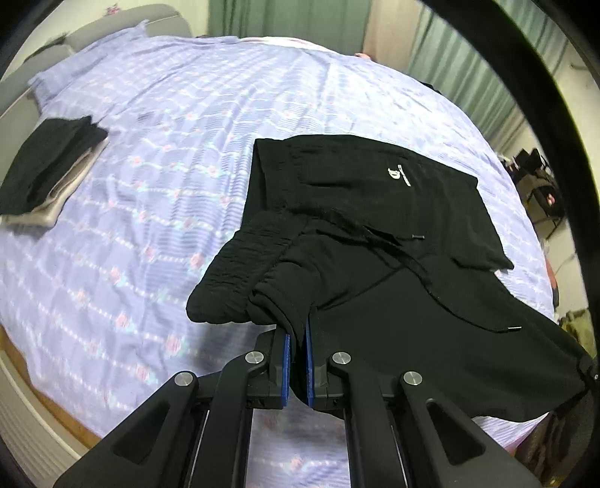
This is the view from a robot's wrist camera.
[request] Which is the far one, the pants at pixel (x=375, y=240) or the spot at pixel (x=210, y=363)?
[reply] pants at pixel (x=375, y=240)
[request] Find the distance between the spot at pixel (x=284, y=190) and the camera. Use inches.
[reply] 11.4
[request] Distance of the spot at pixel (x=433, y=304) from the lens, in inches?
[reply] 9.8
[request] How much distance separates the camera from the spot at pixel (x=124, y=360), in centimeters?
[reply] 19.2
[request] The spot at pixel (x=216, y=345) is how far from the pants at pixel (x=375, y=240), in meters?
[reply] 0.218
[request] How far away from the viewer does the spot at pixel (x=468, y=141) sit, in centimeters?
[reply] 61.0
